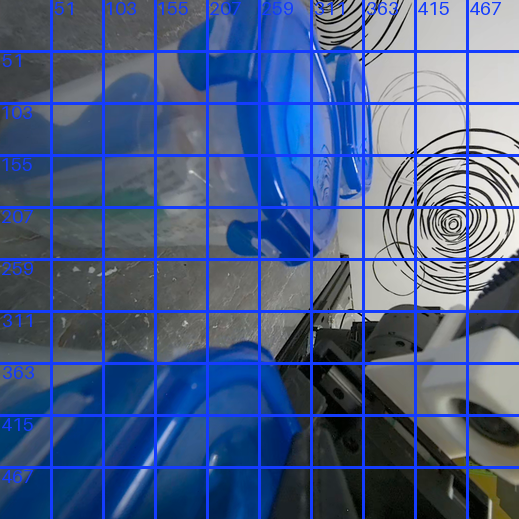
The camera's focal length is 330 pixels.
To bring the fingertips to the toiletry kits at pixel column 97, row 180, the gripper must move 8 cm left, 6 cm up and 6 cm forward.
